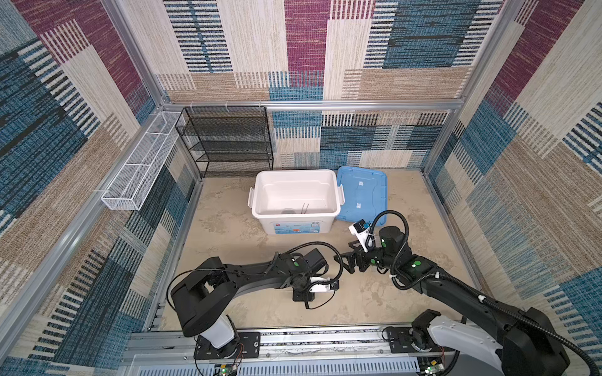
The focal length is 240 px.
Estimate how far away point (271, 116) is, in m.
1.032
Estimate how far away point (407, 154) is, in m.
1.223
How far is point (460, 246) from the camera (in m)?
1.019
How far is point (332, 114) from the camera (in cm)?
104.1
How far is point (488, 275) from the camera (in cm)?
87.4
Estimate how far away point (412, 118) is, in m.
1.069
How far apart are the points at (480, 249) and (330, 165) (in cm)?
73.9
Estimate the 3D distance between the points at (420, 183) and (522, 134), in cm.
50.5
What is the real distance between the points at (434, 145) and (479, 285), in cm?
63.9
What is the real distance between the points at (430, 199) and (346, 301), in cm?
65.1
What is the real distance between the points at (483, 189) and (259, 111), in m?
0.910
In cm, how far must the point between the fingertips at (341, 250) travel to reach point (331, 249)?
10.5
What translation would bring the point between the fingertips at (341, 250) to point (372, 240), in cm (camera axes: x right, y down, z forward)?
8.0, -5.3, -8.8
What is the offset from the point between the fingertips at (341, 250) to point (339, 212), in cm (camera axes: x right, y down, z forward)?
0.2, -12.5, 6.1
